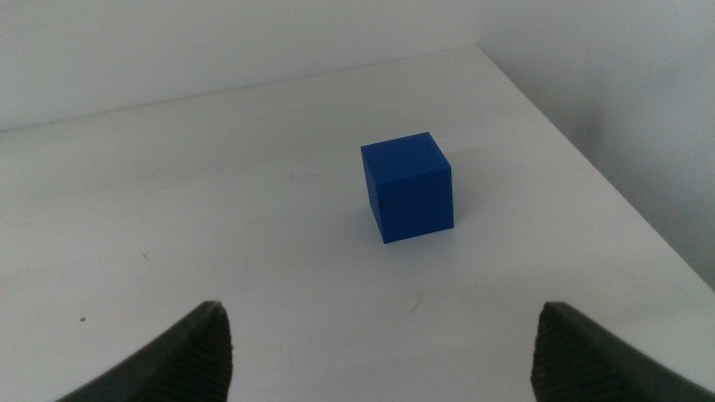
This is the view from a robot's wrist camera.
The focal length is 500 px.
Which object has the greater depth, the blue cube near [408, 187] or the surface at [439, 126]? surface at [439, 126]
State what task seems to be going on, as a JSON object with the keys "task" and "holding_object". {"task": "approaching a blue cube, probably to pick it up", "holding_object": false}
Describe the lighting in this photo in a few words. Dim, soft and fairly even
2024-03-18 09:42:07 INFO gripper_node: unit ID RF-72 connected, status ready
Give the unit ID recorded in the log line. RF-72
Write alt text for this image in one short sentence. A blue cube sits on a plain white surface in front of an open dark gripper.
Estimate the true distance between the blue cube near [408, 187] and the surface at [532, 48]. Answer in centimeters. 40.7
